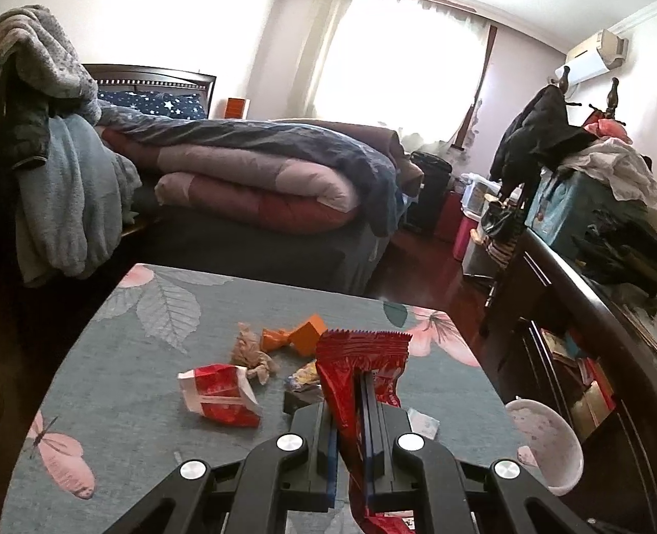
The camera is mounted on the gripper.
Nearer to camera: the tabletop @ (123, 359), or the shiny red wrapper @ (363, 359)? the shiny red wrapper
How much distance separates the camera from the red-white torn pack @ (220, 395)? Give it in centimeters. The red-white torn pack @ (220, 395) sits about 26.3 cm away.
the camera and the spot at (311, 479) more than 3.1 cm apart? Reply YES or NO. YES
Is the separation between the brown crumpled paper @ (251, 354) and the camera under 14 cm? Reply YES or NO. NO
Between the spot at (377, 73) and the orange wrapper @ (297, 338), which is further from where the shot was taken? The spot at (377, 73), by depth.
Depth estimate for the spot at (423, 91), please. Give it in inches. 105.8 in, roughly.
